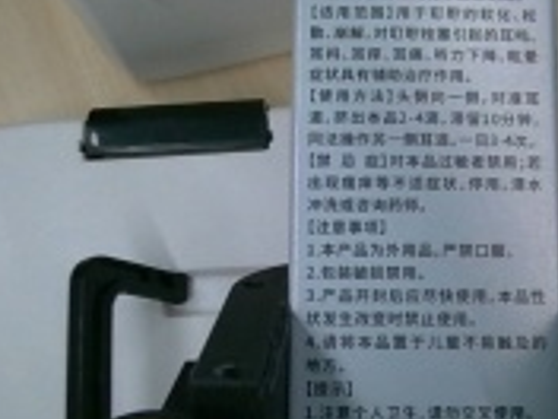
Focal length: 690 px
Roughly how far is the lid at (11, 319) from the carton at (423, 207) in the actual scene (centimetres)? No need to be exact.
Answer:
20 cm.
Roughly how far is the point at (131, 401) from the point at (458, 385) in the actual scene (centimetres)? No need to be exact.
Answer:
18 cm.
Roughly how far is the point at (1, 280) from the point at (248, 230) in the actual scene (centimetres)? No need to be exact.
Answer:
9 cm.
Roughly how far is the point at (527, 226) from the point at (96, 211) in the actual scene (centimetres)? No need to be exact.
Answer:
20 cm.
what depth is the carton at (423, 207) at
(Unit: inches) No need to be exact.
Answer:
3 in.
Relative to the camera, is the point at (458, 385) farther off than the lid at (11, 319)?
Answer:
No.
